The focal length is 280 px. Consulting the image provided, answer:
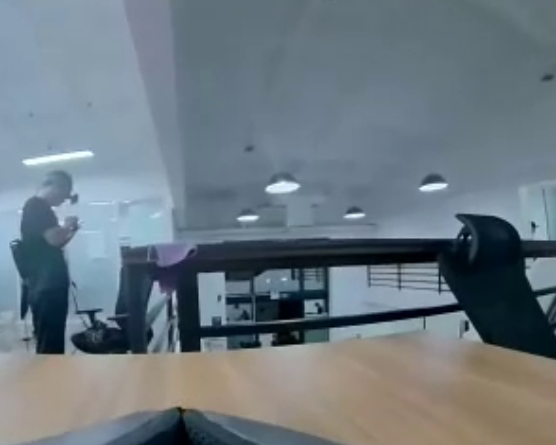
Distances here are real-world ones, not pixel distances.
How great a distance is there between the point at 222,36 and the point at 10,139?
413.1 cm

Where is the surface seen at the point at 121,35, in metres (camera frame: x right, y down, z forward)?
(-1.610, -2.258, 2.729)

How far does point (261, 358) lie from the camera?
1.868 ft

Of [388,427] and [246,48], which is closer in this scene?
[388,427]

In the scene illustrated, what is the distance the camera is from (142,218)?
16.352ft

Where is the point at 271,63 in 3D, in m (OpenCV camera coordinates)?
(0.000, -1.954, 3.444)

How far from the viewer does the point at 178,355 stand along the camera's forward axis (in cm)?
56.7

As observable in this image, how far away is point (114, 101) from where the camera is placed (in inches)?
147.58

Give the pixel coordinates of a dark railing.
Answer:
(335, 252)

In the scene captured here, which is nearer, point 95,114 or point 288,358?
point 288,358

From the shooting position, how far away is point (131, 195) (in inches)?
197.56

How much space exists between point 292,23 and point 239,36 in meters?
0.57

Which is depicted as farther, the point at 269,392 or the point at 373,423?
the point at 269,392

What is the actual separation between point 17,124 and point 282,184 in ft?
14.69

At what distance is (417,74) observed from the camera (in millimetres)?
3776

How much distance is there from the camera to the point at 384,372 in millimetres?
492

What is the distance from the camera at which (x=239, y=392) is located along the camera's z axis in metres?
0.39

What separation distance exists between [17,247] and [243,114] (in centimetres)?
370.5
